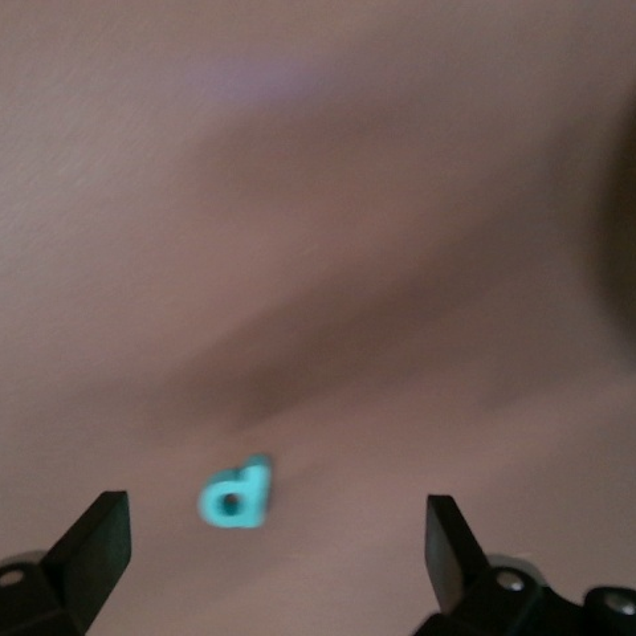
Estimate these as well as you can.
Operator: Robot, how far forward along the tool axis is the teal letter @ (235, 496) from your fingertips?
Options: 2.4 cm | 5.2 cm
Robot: 5.2 cm
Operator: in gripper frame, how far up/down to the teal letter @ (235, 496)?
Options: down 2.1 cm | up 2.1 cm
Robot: down 2.1 cm
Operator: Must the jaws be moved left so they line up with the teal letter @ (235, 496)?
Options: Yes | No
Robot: Yes
